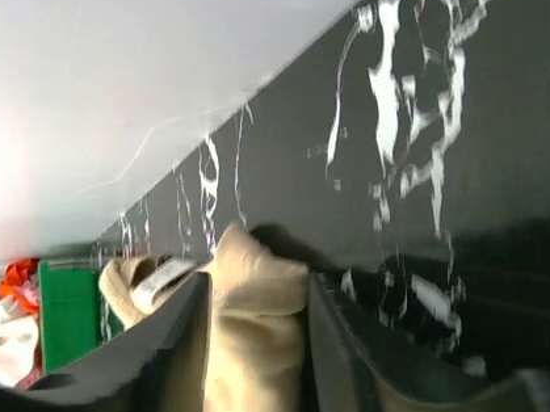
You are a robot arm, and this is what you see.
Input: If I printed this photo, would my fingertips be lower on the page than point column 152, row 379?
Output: no
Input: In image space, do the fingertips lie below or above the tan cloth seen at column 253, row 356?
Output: above
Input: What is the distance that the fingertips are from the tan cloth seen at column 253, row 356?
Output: 2.3 cm
